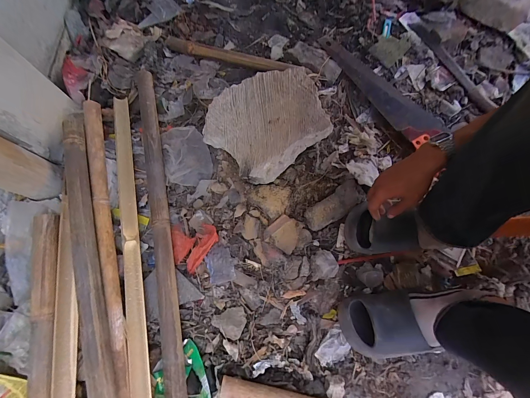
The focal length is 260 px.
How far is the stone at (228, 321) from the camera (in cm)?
58.9
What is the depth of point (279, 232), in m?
0.615
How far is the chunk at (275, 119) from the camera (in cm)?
66.8
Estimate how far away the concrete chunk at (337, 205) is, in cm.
62.3
